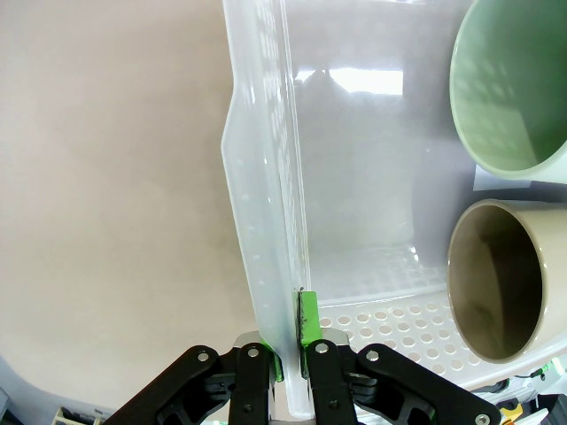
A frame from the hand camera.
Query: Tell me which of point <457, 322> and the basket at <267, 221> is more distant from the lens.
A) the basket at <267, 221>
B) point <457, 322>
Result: B)
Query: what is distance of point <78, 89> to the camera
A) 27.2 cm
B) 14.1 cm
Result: B)
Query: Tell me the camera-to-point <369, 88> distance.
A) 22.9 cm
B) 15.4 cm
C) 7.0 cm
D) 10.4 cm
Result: B)
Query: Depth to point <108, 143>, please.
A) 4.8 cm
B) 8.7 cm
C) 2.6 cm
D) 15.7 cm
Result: D)
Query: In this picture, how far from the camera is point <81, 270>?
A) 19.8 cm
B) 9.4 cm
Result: A)
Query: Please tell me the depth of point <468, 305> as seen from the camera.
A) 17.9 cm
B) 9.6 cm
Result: A)
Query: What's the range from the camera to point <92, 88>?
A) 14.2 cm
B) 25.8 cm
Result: A)
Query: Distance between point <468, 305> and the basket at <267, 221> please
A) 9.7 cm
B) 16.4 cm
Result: B)
